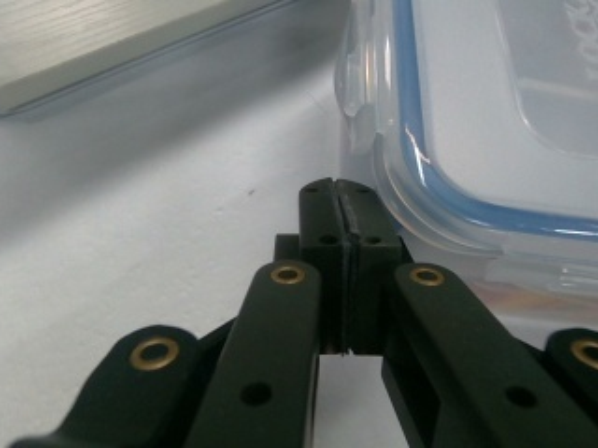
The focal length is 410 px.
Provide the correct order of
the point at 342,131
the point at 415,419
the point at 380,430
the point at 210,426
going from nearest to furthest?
the point at 210,426 < the point at 415,419 < the point at 380,430 < the point at 342,131

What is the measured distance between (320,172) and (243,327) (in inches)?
3.85

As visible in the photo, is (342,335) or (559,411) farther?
(342,335)

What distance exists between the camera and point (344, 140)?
0.157 metres

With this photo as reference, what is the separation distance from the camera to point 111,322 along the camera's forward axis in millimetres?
119

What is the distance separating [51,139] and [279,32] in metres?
0.105

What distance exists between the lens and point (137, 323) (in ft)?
0.393

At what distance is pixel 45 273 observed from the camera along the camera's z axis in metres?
0.122

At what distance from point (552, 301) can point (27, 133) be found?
187 millimetres

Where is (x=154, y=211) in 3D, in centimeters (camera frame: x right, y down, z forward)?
(-4.8, -0.4, 13.6)

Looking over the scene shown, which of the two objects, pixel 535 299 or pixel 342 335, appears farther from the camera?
pixel 535 299

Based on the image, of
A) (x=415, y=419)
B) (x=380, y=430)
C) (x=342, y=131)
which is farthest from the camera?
(x=342, y=131)

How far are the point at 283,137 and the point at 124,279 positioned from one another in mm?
77

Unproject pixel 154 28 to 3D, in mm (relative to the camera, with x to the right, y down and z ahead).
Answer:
(-55, -74, 154)

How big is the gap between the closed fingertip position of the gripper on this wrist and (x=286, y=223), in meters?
0.035

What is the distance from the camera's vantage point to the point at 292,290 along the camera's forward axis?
74 millimetres

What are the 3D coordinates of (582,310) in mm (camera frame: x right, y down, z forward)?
(96, 30, 135)

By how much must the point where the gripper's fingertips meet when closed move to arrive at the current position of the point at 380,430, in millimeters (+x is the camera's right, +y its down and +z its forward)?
(12, 58, 5)

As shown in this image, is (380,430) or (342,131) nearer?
(380,430)

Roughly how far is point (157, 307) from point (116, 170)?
2.02 inches

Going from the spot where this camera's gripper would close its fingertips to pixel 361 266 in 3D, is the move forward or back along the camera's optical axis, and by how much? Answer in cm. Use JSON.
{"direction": "back", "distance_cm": 2.9}

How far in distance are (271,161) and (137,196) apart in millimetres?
49

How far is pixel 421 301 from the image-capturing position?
70 mm

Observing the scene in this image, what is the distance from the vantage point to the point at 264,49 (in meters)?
0.178

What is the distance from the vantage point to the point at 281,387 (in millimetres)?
53

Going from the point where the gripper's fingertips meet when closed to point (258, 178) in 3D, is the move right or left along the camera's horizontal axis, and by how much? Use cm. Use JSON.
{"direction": "left", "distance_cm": 2.7}

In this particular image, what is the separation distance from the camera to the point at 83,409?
5.2cm
